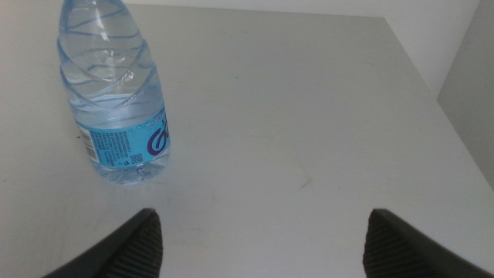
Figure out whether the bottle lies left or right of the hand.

Left

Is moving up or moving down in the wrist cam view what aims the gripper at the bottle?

Up

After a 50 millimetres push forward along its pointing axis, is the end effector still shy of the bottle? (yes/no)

Yes

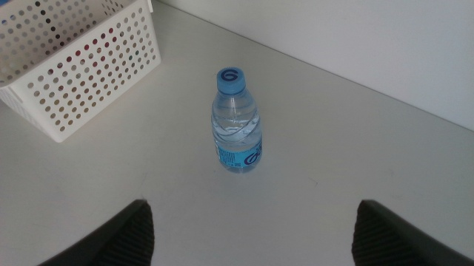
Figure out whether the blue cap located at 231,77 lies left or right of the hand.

Left

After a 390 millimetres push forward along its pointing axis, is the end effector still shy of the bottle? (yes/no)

No

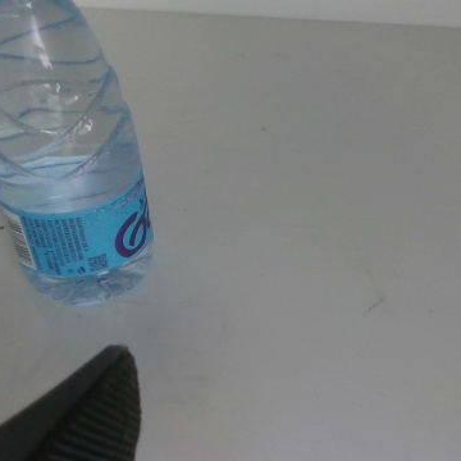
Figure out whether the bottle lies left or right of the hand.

Left

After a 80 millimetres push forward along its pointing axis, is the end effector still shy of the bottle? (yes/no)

Yes

